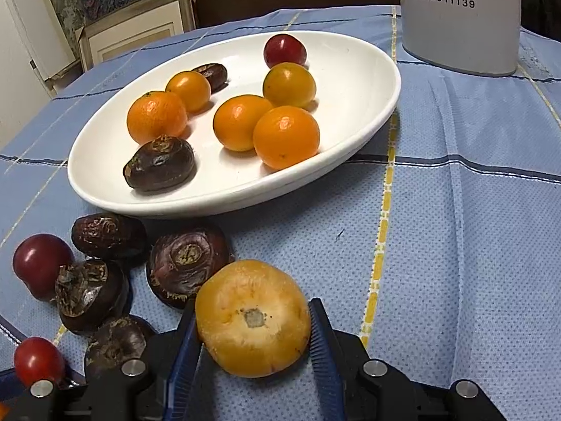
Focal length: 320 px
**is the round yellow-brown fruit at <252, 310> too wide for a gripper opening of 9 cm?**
no

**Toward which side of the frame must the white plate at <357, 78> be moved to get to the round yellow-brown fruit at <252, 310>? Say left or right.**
left

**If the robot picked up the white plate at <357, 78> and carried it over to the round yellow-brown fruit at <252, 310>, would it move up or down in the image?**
down

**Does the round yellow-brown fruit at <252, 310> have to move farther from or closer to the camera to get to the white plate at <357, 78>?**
farther

